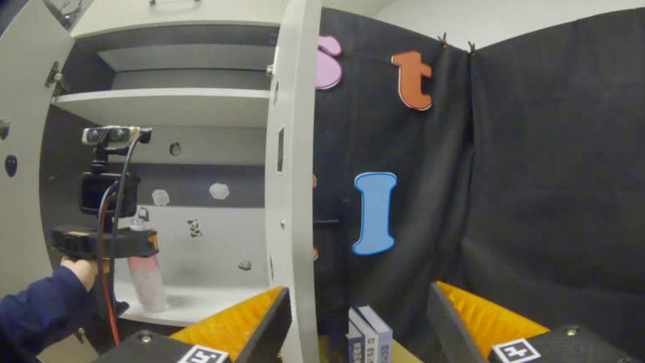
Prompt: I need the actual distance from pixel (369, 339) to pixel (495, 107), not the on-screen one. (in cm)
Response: 89.2 cm

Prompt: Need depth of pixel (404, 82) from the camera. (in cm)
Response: 82.2 cm

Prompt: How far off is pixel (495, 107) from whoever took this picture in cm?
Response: 76.6 cm

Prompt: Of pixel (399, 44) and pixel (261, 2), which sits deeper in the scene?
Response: Pixel (399, 44)

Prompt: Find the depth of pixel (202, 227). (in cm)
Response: 64.6 cm

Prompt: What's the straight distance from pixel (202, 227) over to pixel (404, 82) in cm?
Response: 79.4 cm

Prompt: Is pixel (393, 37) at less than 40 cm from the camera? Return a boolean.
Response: False

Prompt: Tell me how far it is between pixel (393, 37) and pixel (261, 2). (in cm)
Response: 62.5 cm

